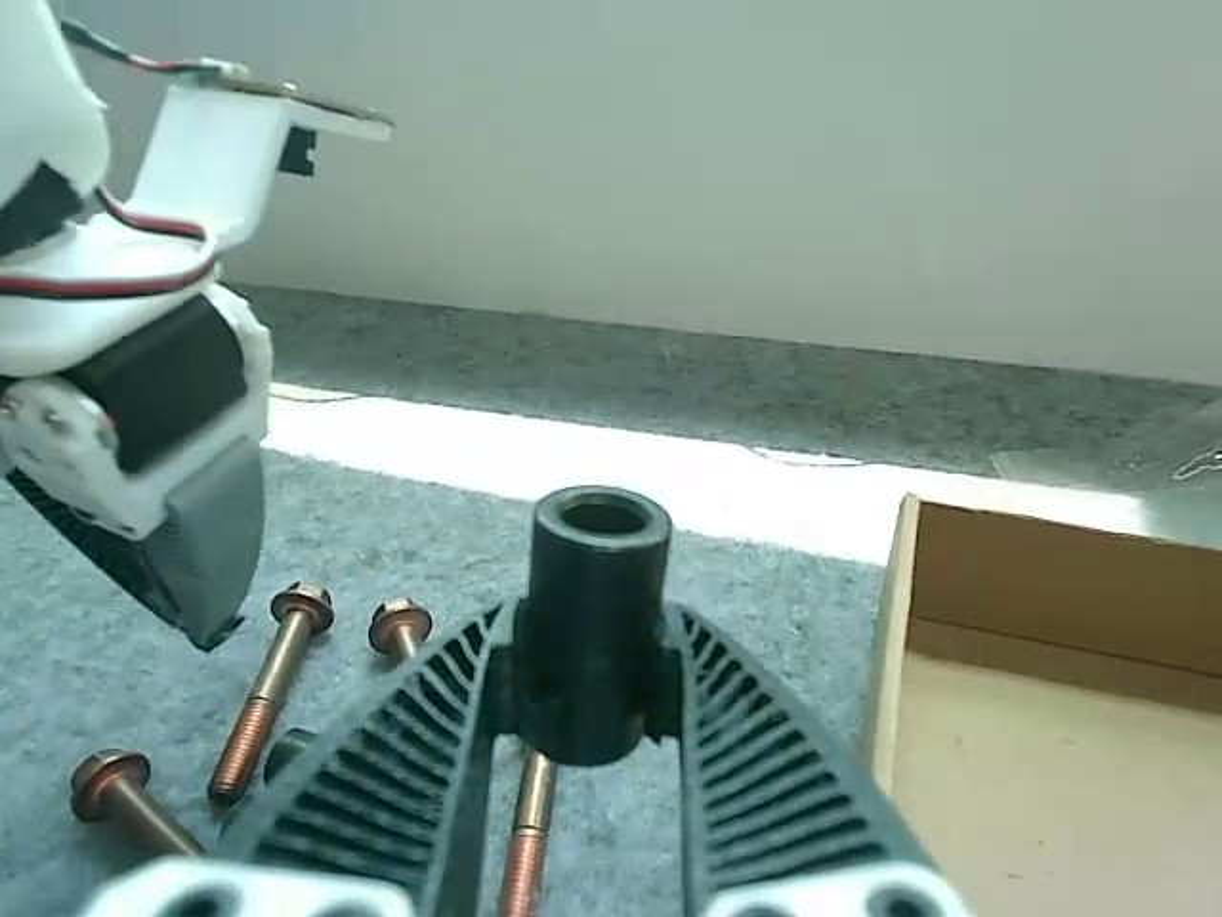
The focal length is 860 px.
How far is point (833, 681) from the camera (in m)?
0.274
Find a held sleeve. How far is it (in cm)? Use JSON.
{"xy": [596, 574], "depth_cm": 10.9}
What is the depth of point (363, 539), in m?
0.336
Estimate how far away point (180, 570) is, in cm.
19.6
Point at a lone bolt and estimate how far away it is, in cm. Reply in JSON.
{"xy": [520, 841], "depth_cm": 22.2}
